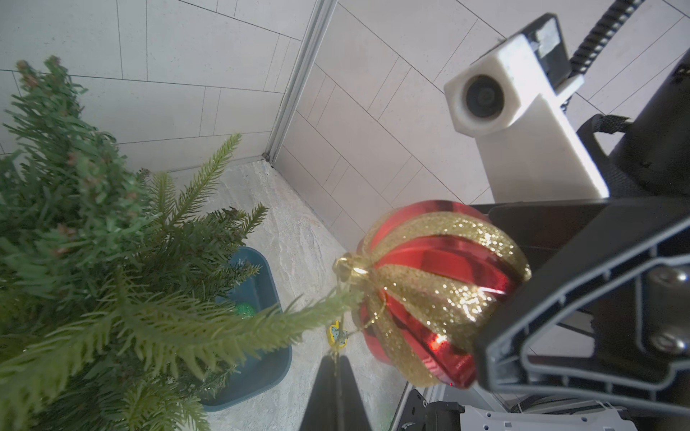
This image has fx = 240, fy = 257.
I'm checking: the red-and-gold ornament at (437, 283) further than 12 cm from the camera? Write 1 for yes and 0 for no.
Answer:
0
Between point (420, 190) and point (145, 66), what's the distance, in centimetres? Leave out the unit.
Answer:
60.1
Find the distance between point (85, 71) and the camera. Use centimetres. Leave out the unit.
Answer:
36.2
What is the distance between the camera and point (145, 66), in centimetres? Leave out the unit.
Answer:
41.0
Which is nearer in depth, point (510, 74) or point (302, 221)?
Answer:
point (510, 74)
